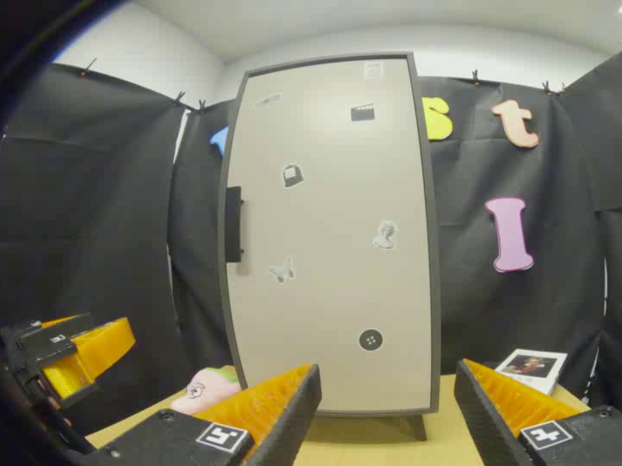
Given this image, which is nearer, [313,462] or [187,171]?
[313,462]

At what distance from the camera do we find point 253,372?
0.46 m

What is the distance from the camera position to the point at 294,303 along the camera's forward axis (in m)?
0.45

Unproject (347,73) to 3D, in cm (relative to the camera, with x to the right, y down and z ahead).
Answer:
(4.9, -37.8, 47.9)

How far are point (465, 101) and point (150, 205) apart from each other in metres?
1.46

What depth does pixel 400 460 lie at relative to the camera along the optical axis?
14.01 inches

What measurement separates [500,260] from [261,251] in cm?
85.6

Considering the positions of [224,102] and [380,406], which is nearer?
[380,406]

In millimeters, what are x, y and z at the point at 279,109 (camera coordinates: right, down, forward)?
(-79, -283, 508)

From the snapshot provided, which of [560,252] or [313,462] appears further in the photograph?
[560,252]

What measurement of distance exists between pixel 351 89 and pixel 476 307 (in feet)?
3.07

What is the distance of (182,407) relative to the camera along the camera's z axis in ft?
1.73

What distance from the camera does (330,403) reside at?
42.0 centimetres

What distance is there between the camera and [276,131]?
50.0 centimetres

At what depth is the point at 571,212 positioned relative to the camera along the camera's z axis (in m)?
0.64

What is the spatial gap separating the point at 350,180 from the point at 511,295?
2.842ft

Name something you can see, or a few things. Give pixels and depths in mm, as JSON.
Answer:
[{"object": "handle", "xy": [233, 224], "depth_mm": 477}, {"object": "pink soft toy", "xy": [205, 389], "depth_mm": 611}, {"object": "books", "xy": [534, 369], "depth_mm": 407}]

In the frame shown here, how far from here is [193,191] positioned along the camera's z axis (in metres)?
1.25
